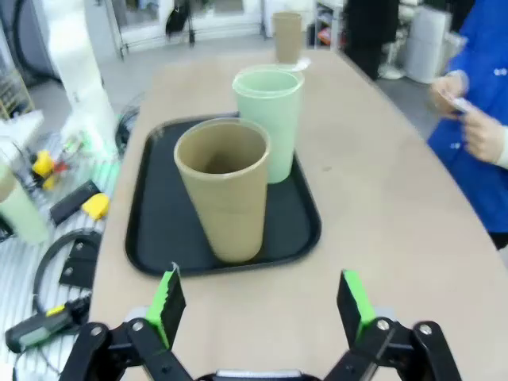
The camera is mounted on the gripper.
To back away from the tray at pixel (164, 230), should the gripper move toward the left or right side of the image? right
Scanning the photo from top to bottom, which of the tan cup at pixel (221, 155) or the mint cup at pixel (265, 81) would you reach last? the tan cup
